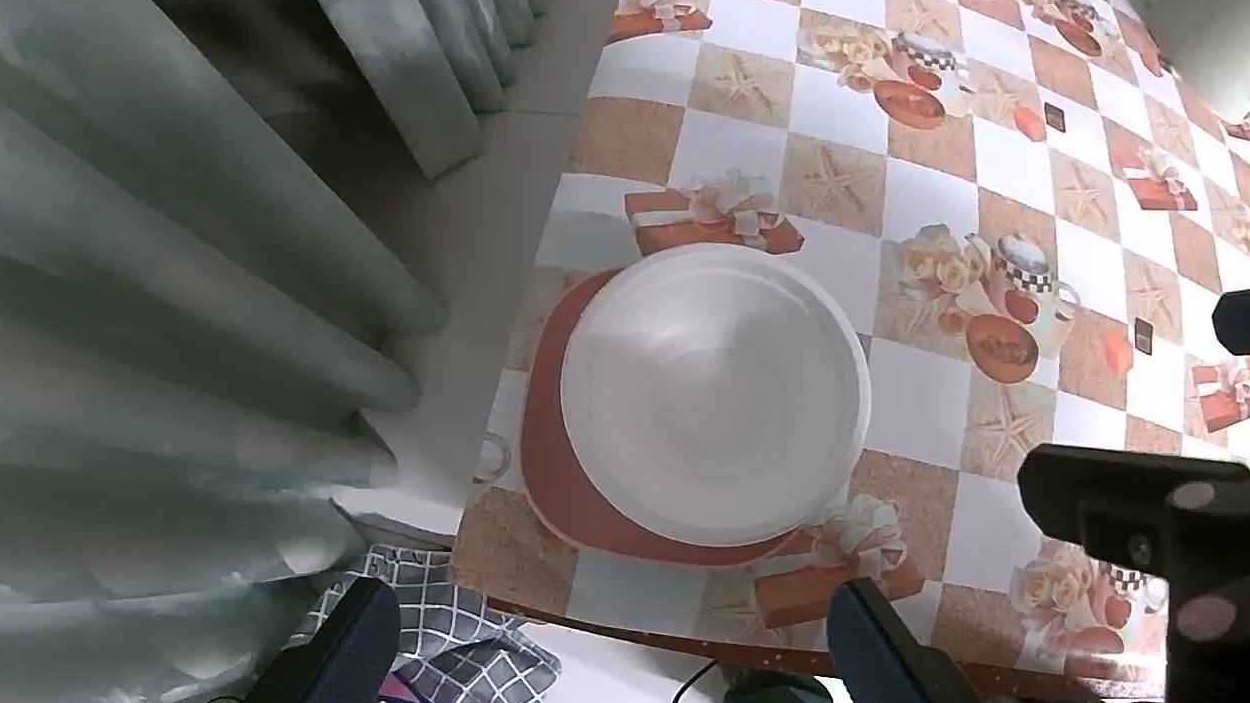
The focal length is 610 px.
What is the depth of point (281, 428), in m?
0.61
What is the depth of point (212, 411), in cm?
48.4
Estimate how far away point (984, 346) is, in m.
0.31
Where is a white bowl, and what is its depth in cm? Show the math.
Location: (713, 374)
Edges: (715, 244), (715, 546)
Apparent span = 546 - 244 = 302 px
Physical span ~ 12.6 cm
Depth = focal length * physical span / apparent span = 610 * 12.6 / 302 = 25.5 cm
